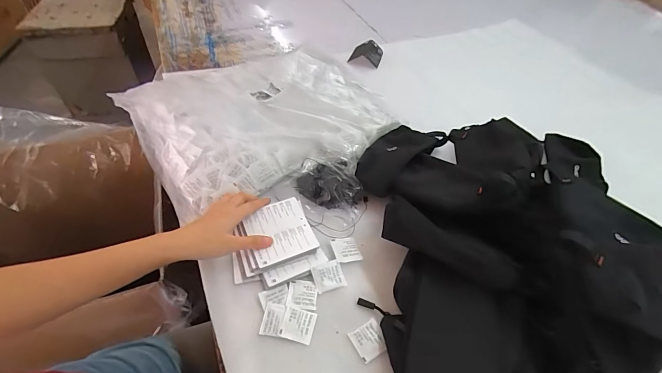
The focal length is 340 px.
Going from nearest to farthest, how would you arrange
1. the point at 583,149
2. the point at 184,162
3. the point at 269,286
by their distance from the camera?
the point at 269,286
the point at 184,162
the point at 583,149

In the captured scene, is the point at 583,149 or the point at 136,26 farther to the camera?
the point at 136,26

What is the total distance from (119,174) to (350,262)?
0.76m

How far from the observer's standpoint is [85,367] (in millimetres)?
407

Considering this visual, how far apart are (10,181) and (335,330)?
2.942ft

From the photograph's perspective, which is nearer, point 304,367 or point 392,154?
point 304,367

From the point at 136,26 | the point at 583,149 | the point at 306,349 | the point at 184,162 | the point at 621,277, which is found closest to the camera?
the point at 621,277

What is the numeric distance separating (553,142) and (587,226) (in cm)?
38.2

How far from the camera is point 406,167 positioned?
0.57m

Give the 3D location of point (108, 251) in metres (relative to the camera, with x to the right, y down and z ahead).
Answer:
(-0.265, 0.077, 0.409)

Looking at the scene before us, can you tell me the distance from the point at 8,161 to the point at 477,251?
3.525 ft

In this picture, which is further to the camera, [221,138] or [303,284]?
[221,138]

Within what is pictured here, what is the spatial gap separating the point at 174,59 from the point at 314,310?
746mm

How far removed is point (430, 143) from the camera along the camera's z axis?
0.62 m

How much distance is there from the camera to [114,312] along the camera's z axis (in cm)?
66.2

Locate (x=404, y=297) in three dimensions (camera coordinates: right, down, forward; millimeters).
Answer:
(94, 142, 441)

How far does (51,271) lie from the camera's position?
380 millimetres

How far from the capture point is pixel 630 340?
0.34 metres

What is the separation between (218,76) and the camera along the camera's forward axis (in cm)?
70.5

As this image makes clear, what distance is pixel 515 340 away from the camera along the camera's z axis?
15.12 inches

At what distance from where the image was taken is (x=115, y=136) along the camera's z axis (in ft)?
3.03

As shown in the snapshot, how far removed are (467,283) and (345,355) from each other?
0.559ft

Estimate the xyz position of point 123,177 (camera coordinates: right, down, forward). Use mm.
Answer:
(-571, -26, 948)
